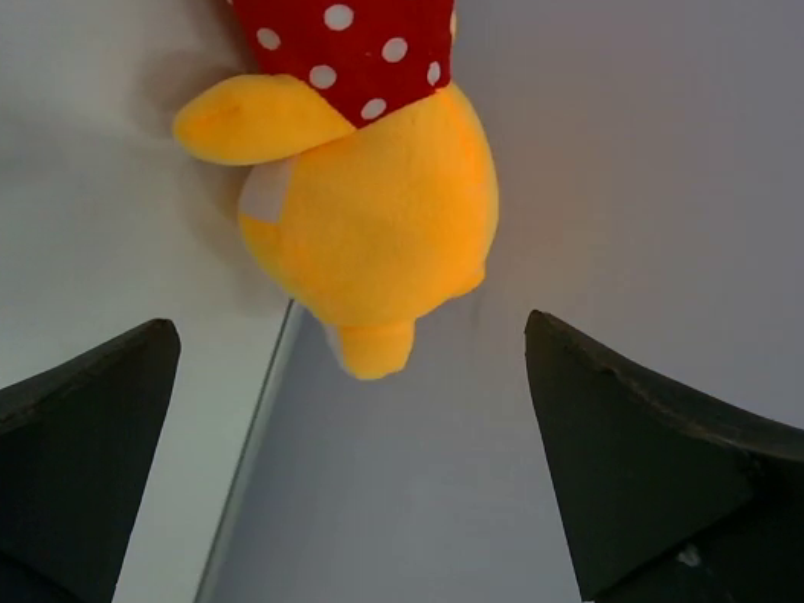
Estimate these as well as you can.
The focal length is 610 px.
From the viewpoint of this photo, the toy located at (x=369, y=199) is 20 cm away.
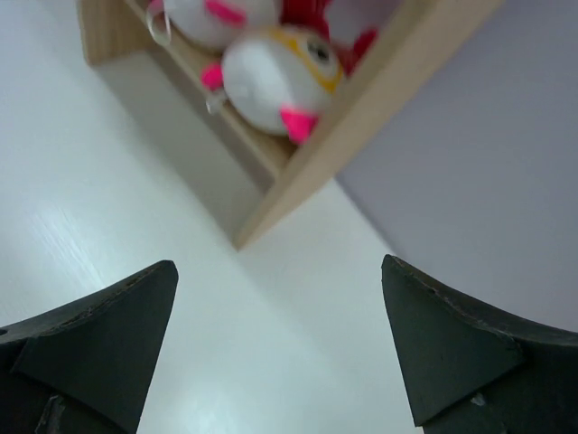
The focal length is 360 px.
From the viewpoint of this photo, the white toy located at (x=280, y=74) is 29 cm away.
